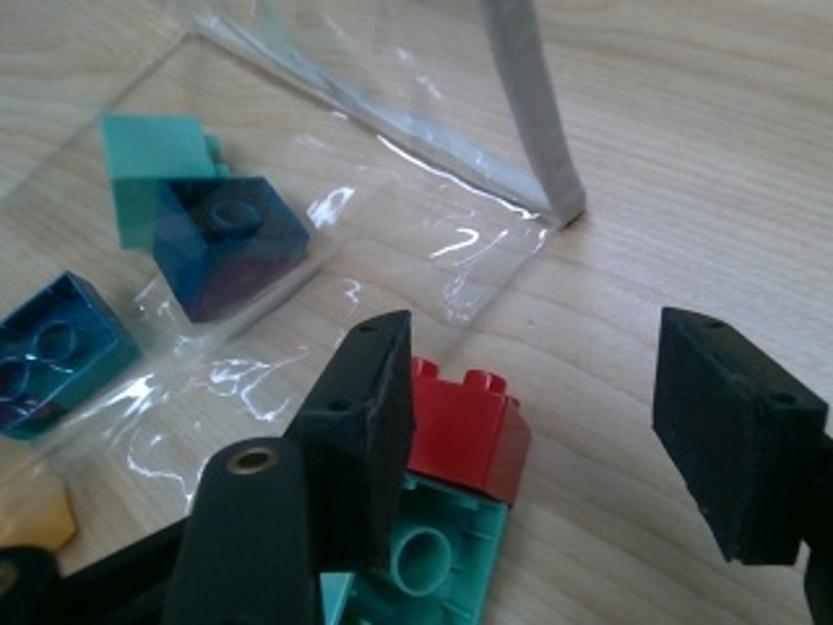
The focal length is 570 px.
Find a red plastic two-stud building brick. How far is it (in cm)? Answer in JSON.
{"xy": [472, 438], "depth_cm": 11.3}
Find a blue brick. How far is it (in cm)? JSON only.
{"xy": [53, 352], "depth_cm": 16.5}
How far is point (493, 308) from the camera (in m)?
0.155
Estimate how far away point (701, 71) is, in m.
0.172
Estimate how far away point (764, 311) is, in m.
0.138
